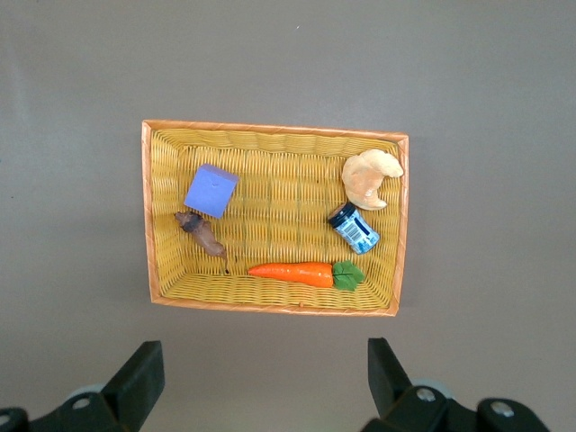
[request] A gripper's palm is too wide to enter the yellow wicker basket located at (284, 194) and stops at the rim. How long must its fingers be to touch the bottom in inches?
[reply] 2.5 inches
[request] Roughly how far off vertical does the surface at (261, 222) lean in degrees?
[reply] 89 deg
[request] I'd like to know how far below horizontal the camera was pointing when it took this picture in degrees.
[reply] 82 deg
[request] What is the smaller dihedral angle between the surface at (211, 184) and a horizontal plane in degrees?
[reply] 4 deg
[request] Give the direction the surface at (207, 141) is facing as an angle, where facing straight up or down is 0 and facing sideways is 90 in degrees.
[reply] 65 deg
